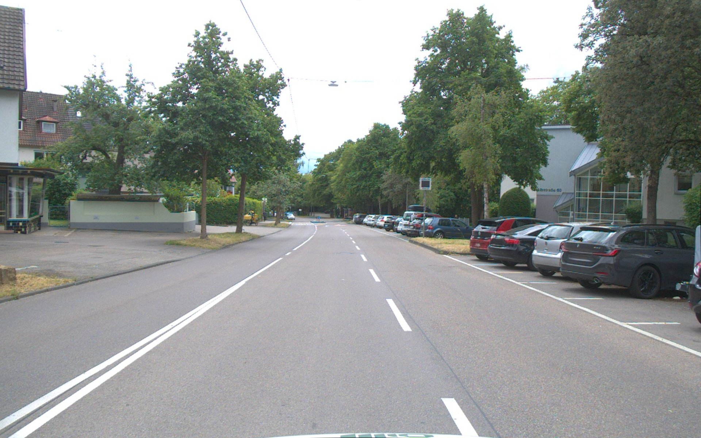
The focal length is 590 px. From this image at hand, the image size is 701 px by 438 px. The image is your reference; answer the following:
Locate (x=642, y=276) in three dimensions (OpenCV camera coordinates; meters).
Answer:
(5.71, 1.15, 11.77)

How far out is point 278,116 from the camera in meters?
34.6

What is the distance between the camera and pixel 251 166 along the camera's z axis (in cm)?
3358

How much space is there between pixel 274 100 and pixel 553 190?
28345mm

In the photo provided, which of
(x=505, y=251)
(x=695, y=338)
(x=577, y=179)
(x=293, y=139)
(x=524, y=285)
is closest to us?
(x=695, y=338)

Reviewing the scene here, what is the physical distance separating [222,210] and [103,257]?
4516 cm

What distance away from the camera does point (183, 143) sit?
2500cm

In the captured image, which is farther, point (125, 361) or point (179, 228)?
point (179, 228)

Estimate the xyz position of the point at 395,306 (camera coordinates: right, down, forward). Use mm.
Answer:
(656, 1470, 9951)

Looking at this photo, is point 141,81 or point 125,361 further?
point 141,81

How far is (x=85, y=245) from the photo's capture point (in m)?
23.3

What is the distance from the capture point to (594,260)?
12035 millimetres

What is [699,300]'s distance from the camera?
839cm

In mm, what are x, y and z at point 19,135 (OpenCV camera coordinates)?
(-15165, -3439, 26557)

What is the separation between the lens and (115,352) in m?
6.70

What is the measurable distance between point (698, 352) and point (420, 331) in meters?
3.31

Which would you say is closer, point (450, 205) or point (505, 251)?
point (505, 251)

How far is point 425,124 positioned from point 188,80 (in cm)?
1602

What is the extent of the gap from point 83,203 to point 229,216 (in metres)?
28.5

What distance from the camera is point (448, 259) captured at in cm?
2090

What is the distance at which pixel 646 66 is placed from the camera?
1400 cm

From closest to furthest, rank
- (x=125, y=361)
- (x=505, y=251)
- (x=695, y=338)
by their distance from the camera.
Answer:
(x=125, y=361) → (x=695, y=338) → (x=505, y=251)

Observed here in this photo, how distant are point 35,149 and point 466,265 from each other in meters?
51.1
